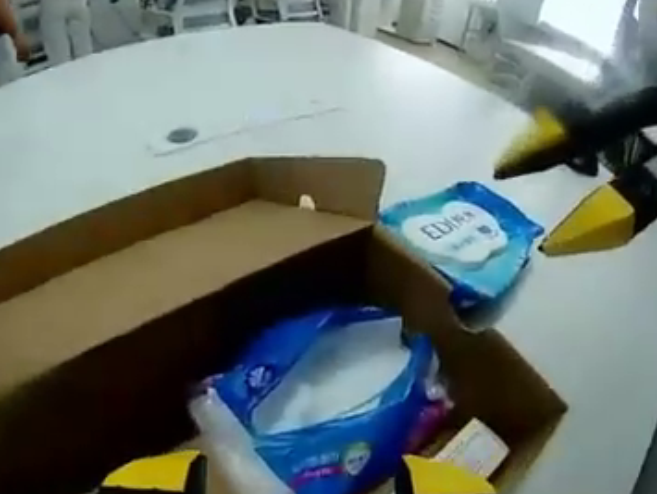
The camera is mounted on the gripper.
Report the depth value at the white tabletop at (61,150). Answer in a sentence. Measured from the camera, the white tabletop at (61,150) is 41.1 cm away.
distance from the shoe box at (152,333) to the spot at (36,298)? Answer in a sentence. The segment joining the shoe box at (152,333) and the spot at (36,298) has a length of 13.3 cm.
Now determine: the spot at (36,298) or the spot at (161,293), which is farther from the camera? Answer in a sentence. Of the spot at (36,298) and the spot at (161,293), the one with the larger depth is the spot at (36,298).
What's the camera's distance to the shoe box at (152,333)? Answer in a sentence. The depth of the shoe box at (152,333) is 16.1 cm.
